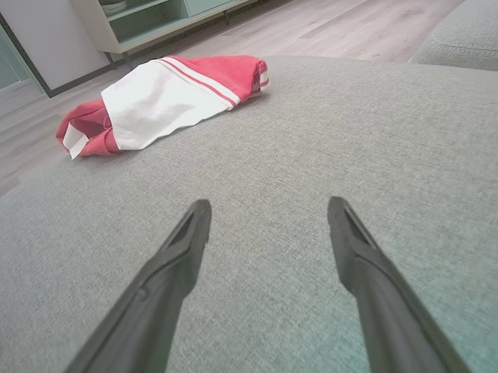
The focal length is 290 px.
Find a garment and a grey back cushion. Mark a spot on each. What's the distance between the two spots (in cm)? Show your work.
Garment: pixel (176, 90), depth: about 31.9 cm
Grey back cushion: pixel (481, 161), depth: about 16.7 cm
Difference in the image plane: about 24.0 cm
Depth difference = 31.9 - 16.7 = 15.2 cm
Straight-line distance = sqrt(difference in the image plane^2 + depth difference^2) = sqrt(24.0^2 + 15.2^2) = 28.4 cm
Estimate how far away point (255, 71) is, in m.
0.290
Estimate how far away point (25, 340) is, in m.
0.168
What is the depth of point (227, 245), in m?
0.167
